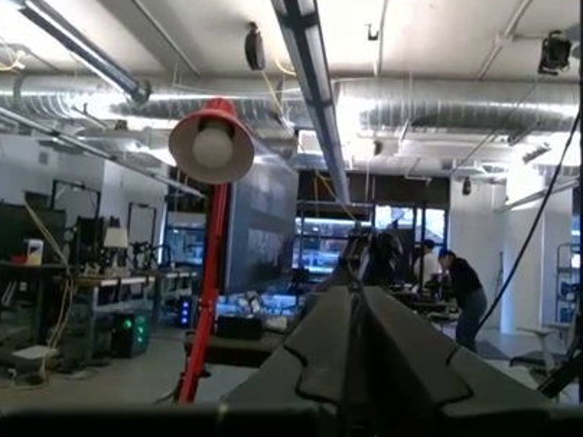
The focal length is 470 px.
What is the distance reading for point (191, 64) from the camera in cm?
405.4

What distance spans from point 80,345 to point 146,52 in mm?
2838

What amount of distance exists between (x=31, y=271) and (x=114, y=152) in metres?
1.518

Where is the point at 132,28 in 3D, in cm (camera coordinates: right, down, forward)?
(-121.1, -144.9, 359.9)

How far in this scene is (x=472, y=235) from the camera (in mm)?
4805

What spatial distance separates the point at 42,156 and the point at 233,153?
18.011 feet

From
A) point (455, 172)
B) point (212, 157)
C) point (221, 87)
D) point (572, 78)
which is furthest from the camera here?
point (455, 172)

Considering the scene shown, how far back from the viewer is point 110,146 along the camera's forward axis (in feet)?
17.079

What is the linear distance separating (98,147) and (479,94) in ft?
12.940

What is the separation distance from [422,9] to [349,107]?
1.078m

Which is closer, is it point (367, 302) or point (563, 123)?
point (367, 302)

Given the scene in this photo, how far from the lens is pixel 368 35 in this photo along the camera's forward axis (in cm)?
324.6

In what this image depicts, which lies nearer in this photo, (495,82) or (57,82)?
(495,82)

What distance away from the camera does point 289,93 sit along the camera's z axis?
13.230 feet

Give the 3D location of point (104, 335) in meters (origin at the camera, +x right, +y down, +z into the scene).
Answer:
(-1.895, 1.190, 4.803)

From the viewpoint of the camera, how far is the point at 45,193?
17.615 feet

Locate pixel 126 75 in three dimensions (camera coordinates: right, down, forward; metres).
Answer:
(-1.384, -1.198, 3.974)

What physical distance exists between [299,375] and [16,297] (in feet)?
18.286

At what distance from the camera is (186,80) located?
4.240 meters

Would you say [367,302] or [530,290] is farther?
[530,290]

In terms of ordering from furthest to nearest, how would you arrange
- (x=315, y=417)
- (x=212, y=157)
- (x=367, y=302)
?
(x=212, y=157)
(x=367, y=302)
(x=315, y=417)

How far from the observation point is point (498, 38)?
3.125 m

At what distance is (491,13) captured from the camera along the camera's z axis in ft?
9.482
